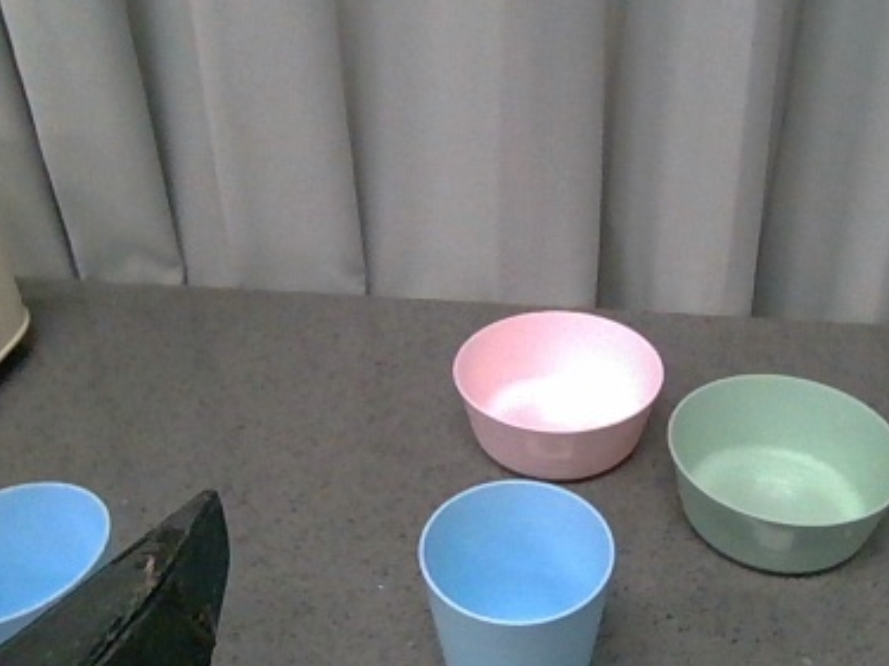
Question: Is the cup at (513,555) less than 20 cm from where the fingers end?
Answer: No.

